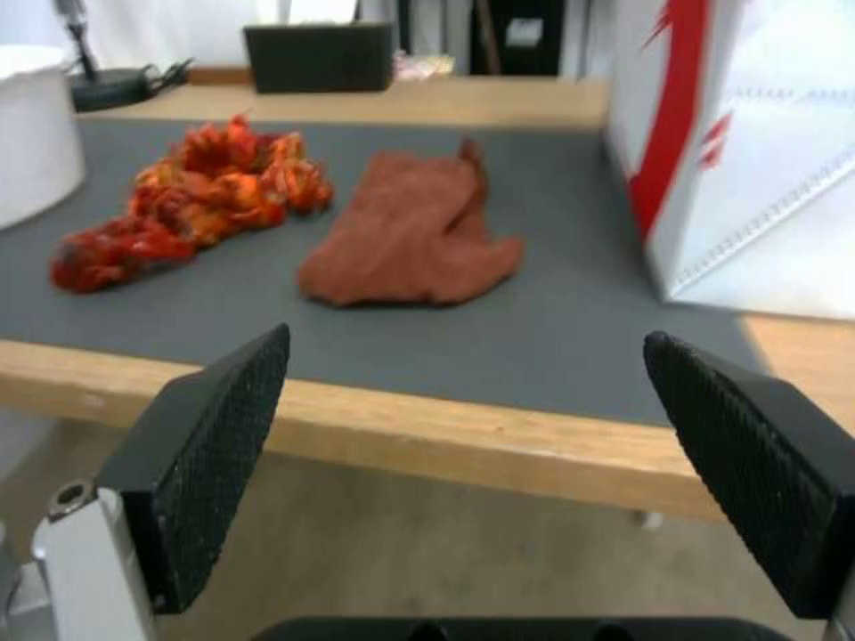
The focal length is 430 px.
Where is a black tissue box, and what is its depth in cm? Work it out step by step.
Location: (307, 59)
Opposite edges: (249, 59), (392, 56)
Apparent size = √((392 - 249)² + (59 - 56)²) = 143 px
Actual size ≈ 24.1 cm
Distance from the camera = focal length × actual size / apparent size = 430 × 24.1 / 143 = 72.5 cm
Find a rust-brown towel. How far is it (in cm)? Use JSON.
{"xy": [411, 241], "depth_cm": 28.5}
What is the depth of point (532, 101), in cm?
67.2
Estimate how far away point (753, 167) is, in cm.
23.9
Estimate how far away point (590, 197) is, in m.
0.404
